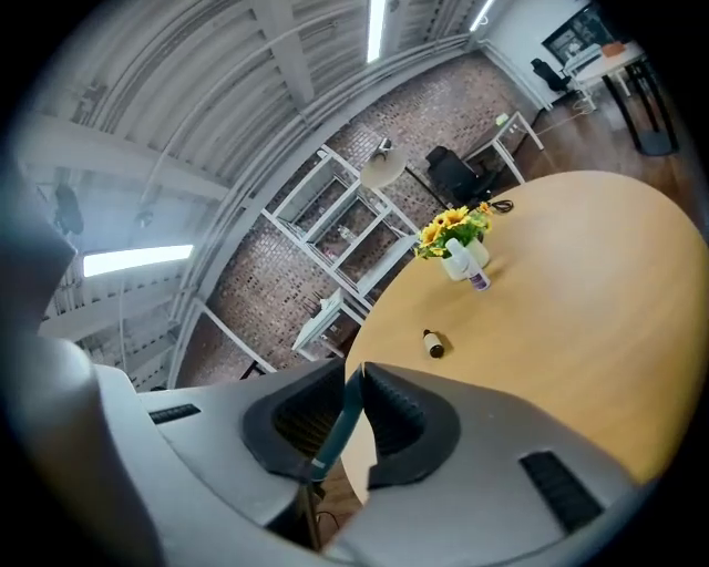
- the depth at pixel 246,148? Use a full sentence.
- Seen from the camera, pixel 246,148 lies at a depth of 1749 mm.
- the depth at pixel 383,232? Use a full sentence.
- Seen from the camera, pixel 383,232 lies at a depth of 2347 mm.
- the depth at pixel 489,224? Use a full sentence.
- Seen from the camera, pixel 489,224 lies at a depth of 333 mm.
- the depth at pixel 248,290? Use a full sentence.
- Seen from the camera, pixel 248,290 lies at a depth of 2539 mm.
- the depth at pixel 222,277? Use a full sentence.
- Seen from the camera, pixel 222,277 lies at a depth of 2498 mm.
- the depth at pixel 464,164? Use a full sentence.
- Seen from the camera, pixel 464,164 lies at a depth of 1780 mm.
